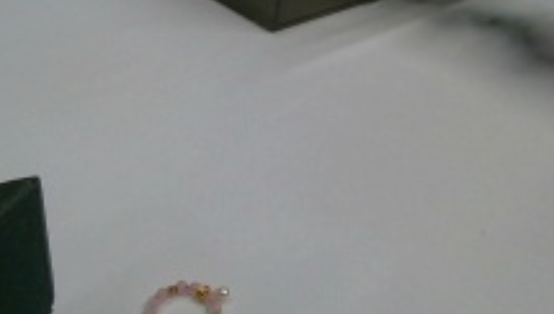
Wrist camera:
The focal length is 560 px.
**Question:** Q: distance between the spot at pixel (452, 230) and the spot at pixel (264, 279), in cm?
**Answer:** 9.1 centimetres

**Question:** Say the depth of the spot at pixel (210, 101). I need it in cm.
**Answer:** 29.2 centimetres

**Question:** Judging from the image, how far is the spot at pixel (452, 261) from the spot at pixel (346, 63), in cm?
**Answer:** 15.7 centimetres

